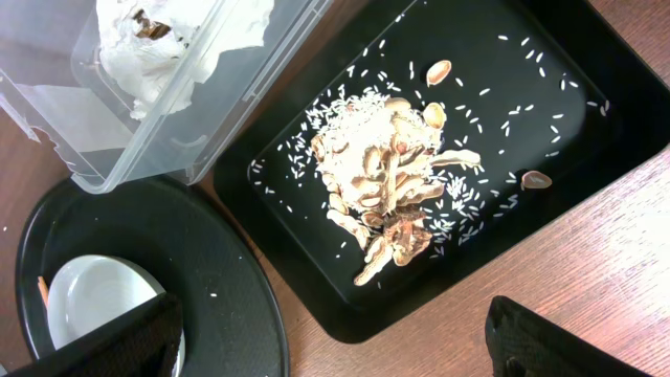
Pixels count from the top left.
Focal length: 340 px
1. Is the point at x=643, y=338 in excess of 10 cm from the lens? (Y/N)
Y.
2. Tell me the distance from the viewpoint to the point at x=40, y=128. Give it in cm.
That's 25.0 cm.
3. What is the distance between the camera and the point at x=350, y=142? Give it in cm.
Roughly 27.7 cm from the viewpoint.
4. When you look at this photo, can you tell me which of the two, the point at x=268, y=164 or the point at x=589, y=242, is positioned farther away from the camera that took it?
The point at x=268, y=164 sits farther back.
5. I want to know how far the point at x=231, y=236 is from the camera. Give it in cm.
Somewhere near 32.7 cm.
